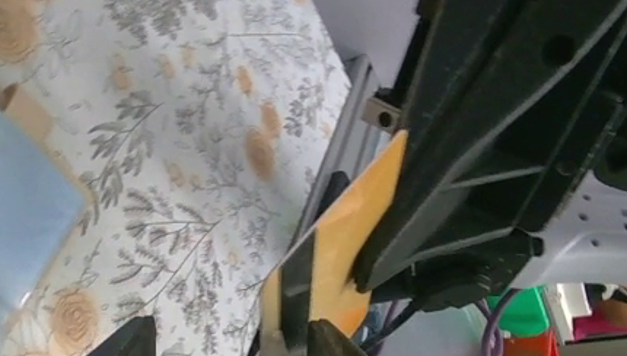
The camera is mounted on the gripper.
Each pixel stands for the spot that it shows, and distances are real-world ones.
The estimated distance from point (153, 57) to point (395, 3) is 38.5 cm.
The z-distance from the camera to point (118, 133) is 32.8 cm.
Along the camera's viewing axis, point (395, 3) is 69.6 cm out.
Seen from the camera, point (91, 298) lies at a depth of 27.9 cm.
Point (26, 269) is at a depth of 23.7 cm.
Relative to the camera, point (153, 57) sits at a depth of 37.3 cm.
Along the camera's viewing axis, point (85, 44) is 32.3 cm out.
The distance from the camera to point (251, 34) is 49.8 cm.
